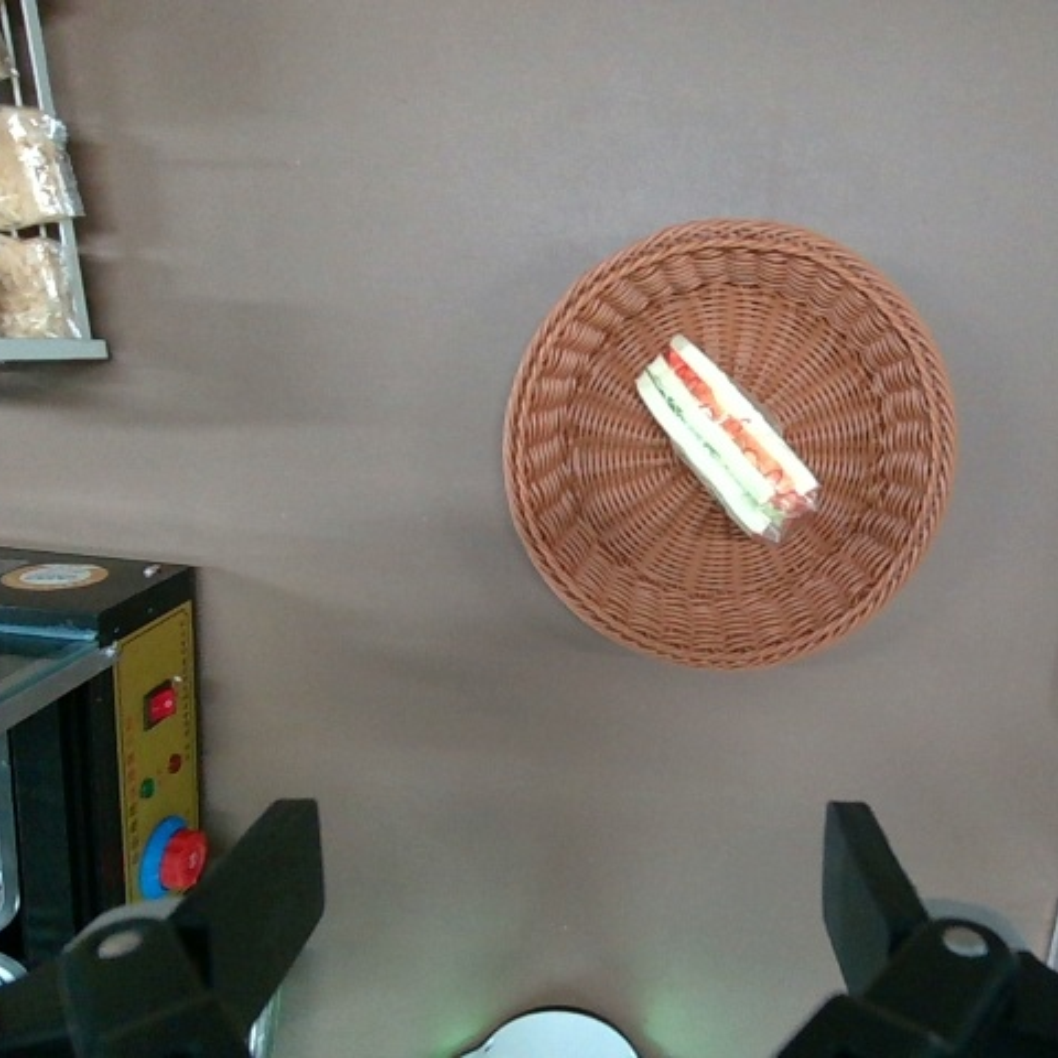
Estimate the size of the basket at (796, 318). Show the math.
Actual size: about 28.9 cm
Edge pixels: (505, 445), (953, 445)
Apparent size = 953 - 505 = 448 px
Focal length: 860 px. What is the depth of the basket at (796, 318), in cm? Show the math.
Distance = focal length * actual size / apparent size = 860 * 28.9 / 448 = 55.5 cm
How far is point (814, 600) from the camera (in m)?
0.601
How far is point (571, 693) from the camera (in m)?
0.655
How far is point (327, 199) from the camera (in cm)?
57.4
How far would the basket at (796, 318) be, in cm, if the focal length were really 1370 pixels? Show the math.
Distance = focal length * actual size / apparent size = 1370 * 28.9 / 448 = 88.4 cm
